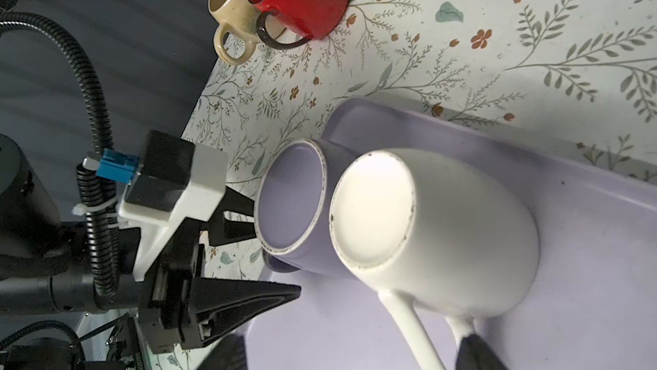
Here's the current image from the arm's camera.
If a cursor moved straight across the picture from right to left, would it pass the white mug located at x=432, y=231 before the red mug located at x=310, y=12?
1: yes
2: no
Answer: 1
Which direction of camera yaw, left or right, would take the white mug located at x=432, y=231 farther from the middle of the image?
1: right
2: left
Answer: 2
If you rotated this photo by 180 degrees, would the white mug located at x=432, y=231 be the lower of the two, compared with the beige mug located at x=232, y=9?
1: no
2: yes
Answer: 1
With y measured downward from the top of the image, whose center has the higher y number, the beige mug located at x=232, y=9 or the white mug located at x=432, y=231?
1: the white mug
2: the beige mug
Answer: 1
